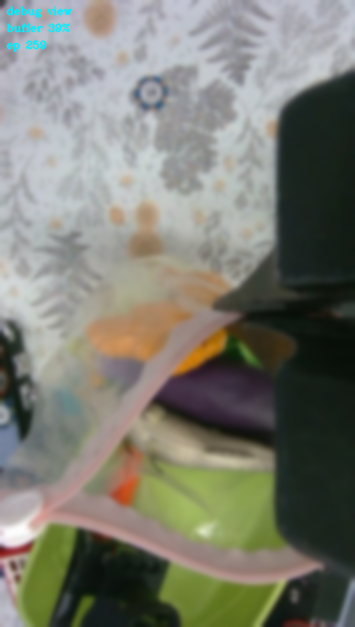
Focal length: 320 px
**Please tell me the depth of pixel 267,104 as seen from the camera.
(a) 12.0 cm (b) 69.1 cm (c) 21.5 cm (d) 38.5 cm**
(d)

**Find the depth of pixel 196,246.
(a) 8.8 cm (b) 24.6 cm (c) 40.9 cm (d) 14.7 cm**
(c)

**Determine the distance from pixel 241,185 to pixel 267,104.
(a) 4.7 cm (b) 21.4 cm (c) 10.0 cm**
(c)

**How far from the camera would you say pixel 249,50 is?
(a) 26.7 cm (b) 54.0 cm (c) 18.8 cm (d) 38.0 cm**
(d)

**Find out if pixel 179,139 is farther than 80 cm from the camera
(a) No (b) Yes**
(a)

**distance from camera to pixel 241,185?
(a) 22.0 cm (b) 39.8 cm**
(b)

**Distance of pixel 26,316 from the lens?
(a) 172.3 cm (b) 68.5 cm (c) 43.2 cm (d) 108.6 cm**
(c)

